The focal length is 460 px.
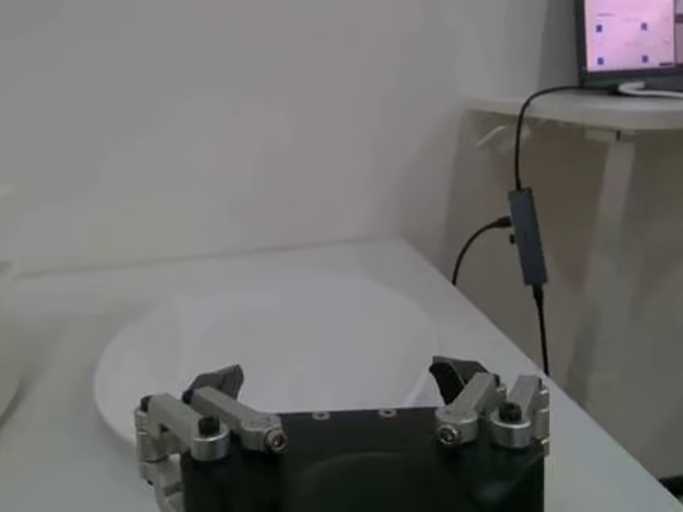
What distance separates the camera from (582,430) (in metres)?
0.358

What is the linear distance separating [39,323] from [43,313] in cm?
2.9

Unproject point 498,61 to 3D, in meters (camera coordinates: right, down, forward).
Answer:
(0.250, -0.310, 0.753)

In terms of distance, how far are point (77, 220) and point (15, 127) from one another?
0.497 ft

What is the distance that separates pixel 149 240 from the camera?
0.728 metres

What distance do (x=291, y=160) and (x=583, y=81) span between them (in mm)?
447

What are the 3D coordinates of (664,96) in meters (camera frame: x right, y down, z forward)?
(0.372, -0.184, 0.555)

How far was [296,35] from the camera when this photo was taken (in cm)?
66.8

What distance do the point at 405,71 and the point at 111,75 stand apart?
1.417 feet

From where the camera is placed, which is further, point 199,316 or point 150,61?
point 150,61

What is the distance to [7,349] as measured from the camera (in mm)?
398

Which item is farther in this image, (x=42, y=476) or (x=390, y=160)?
(x=390, y=160)

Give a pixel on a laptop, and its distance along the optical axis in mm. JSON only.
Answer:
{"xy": [665, 35], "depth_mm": 718}

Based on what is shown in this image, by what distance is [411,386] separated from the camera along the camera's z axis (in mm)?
394

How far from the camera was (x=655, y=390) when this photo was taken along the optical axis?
1.086 metres

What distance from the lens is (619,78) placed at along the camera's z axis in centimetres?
70.3

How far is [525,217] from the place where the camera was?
23.34 inches

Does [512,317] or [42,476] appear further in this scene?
[512,317]
